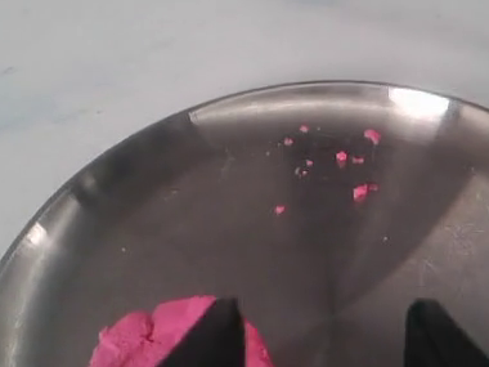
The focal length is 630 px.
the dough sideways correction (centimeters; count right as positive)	-6.2
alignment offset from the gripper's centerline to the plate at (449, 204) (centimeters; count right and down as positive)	(5.8, 4.0)
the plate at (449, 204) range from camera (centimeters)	28.7
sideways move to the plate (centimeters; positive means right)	5.8
